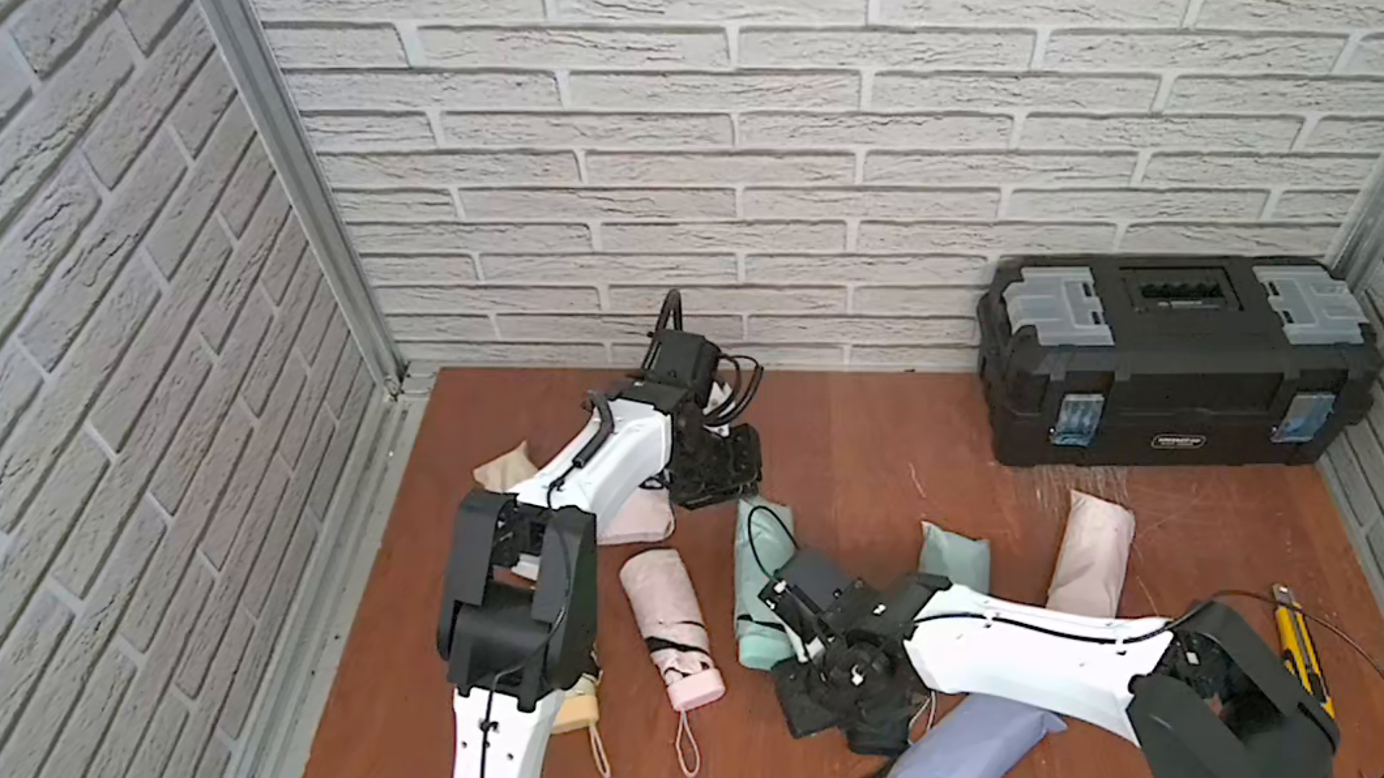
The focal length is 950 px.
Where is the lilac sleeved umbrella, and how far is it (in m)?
(973, 747), 0.889 m
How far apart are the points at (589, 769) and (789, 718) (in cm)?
21.5
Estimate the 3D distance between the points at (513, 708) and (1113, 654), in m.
0.387
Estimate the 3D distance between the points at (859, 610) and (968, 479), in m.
0.437
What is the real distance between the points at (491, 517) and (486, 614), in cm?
6.6
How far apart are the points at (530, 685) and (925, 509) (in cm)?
58.3
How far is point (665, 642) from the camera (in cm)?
94.5
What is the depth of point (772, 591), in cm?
74.7
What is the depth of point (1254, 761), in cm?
52.4
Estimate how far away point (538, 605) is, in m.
0.639
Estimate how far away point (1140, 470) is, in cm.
113.7
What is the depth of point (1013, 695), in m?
0.600
